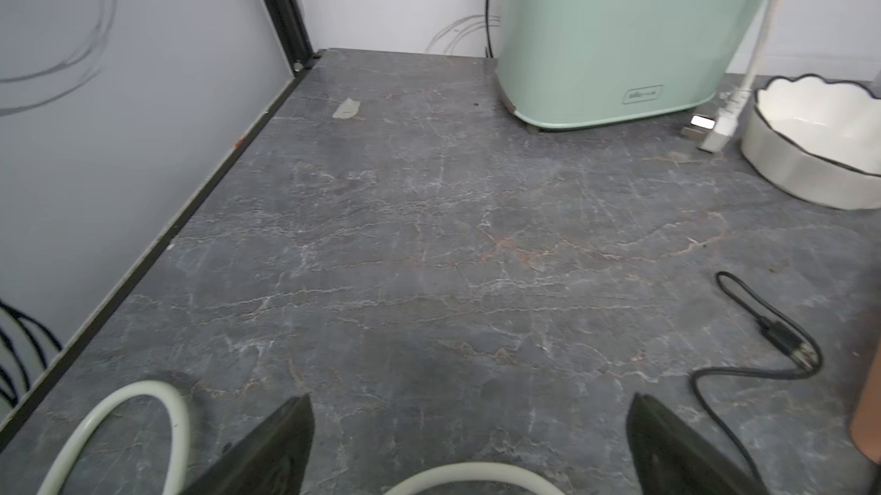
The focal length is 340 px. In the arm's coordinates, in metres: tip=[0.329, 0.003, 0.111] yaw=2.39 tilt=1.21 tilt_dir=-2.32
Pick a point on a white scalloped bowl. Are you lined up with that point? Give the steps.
White scalloped bowl: at (842, 146)
Spot straight below the gripper: (464, 472)
Offset right in the image ≈ 0.356 m
Offset up in the image ≈ 0.238 m
Image right, in the arm's axes = (cos(yaw), sin(yaw)) = (cos(2.39), sin(2.39)) = (-0.731, 0.683)
Image up, in the arm's axes = (-sin(yaw), cos(yaw)) = (-0.683, -0.731)
Move = offset right × image right + offset up × image up = 0.356 × (-0.731, 0.683) + 0.238 × (-0.683, -0.731) = (-0.423, 0.069) m
New position = tip + move = (0.329, 0.003) + (-0.423, 0.069) = (-0.094, 0.072) m
Distance to move = √((-0.423)² + 0.069²) = 0.429 m
Lined up (within 0.02 m)? 0.429 ≥ 0.02, so no
